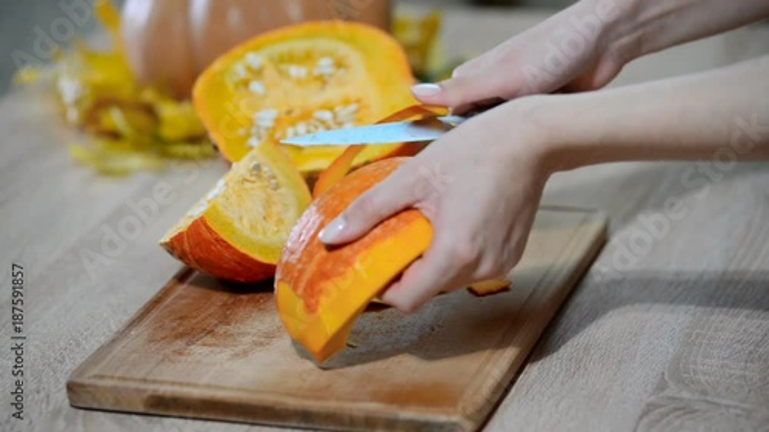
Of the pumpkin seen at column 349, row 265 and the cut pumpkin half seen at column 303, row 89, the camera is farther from the cut pumpkin half.
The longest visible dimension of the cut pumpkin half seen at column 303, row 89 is 0.5 feet.
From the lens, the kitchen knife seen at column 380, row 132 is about 4.0 feet away.
